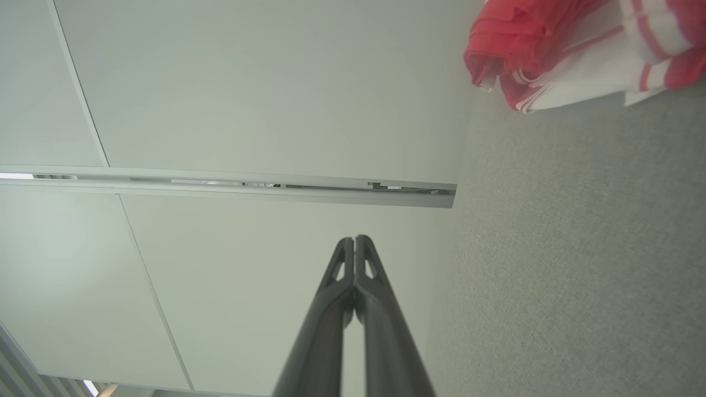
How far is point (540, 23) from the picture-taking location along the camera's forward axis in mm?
139

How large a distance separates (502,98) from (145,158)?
0.745m

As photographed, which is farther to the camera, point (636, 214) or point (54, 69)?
point (54, 69)

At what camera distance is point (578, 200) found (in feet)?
0.596

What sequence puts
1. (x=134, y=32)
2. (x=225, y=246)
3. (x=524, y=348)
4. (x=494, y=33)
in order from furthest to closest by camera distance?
(x=225, y=246), (x=134, y=32), (x=524, y=348), (x=494, y=33)

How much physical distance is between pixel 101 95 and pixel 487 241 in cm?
80.9

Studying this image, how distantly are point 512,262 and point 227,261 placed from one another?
2.370 feet

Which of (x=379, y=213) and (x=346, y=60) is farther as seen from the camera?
(x=379, y=213)

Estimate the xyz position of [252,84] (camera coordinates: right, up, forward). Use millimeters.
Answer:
(-205, 232, 564)

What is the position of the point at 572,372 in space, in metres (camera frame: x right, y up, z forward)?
(0.149, -0.120, 0.176)

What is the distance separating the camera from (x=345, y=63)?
53.9 centimetres

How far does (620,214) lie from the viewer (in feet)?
0.496

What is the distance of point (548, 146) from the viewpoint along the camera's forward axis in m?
0.214

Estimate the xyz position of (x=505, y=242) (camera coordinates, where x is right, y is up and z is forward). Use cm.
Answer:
(15.2, -4.6, 26.7)

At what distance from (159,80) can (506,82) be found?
65.3cm

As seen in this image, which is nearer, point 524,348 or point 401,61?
point 524,348

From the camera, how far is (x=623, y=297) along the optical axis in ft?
0.479

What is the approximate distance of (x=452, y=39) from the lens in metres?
0.520

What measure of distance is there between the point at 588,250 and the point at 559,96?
106mm

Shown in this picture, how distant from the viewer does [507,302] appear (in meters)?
0.255

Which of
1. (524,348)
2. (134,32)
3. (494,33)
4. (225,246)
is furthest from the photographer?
(225,246)

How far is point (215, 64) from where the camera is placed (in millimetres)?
554

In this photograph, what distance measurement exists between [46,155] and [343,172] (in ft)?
2.452
